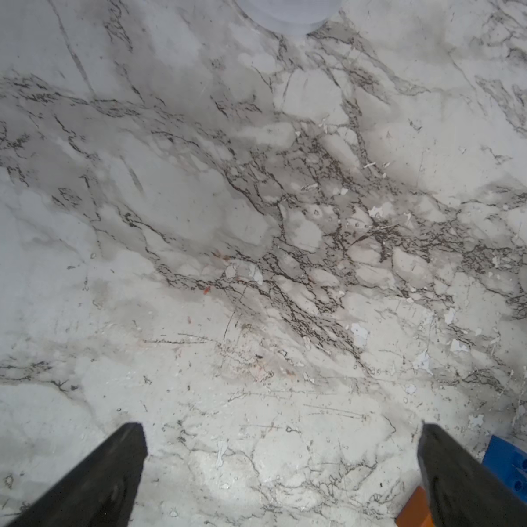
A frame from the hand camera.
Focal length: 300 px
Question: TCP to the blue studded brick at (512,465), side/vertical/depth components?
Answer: right 177 millimeters, down 136 millimeters, forward 73 millimeters

